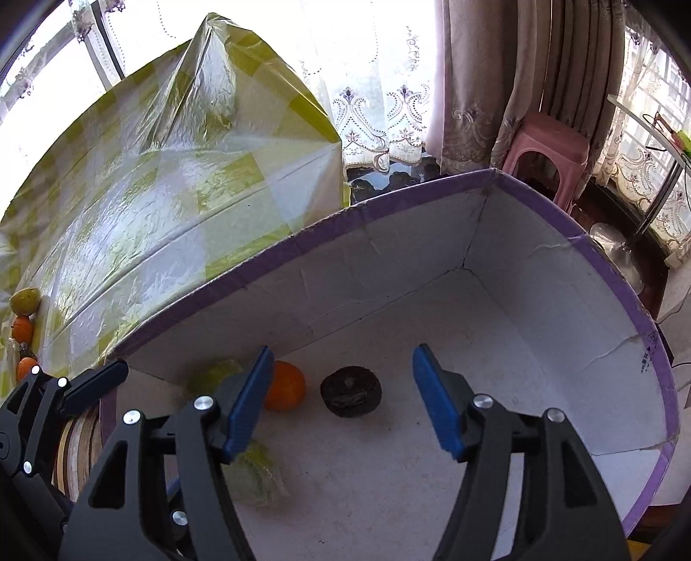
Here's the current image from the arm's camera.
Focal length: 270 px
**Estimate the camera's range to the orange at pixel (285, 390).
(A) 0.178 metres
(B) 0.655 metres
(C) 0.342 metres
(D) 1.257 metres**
A

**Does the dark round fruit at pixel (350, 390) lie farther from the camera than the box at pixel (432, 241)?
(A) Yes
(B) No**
B

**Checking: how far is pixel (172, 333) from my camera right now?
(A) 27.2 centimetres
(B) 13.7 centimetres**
B

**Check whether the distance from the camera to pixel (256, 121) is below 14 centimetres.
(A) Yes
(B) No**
B

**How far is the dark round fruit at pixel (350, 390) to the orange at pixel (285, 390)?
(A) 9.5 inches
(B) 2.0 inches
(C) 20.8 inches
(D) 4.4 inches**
B

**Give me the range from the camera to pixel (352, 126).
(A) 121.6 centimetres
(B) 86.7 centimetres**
B

